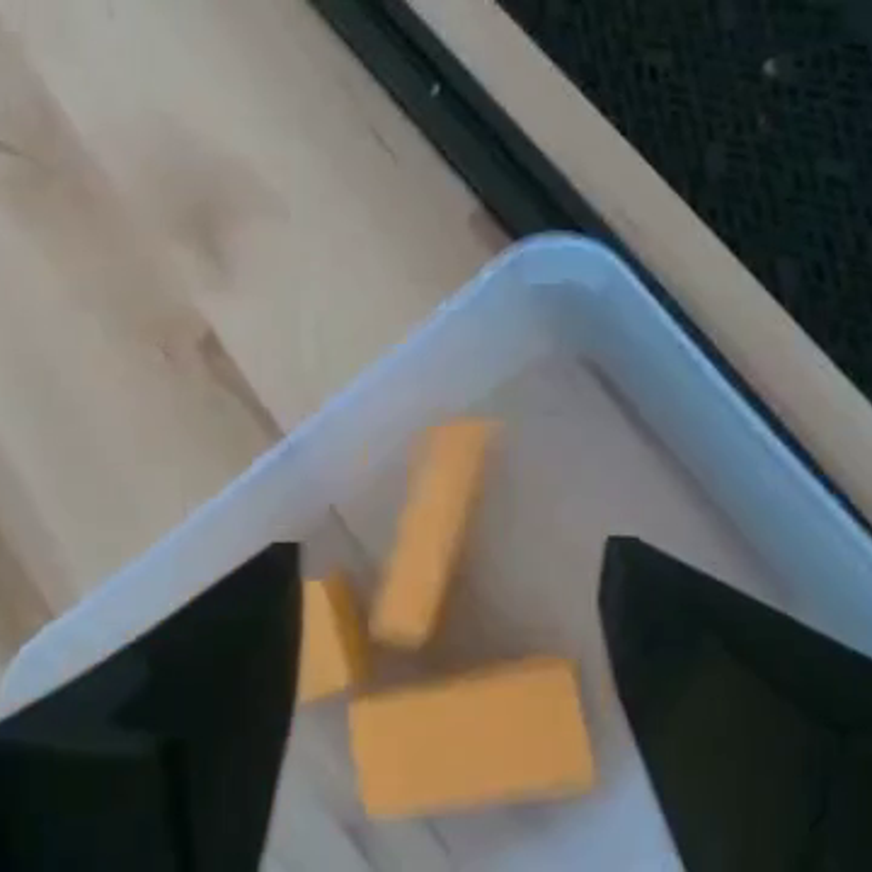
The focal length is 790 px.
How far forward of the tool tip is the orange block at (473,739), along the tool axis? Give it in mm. About 65 millimeters, forward only.
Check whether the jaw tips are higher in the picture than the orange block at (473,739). Yes.
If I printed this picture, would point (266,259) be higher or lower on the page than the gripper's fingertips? Point (266,259) is higher in the picture.
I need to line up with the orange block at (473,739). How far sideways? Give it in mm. My estimate is 14 millimeters right.
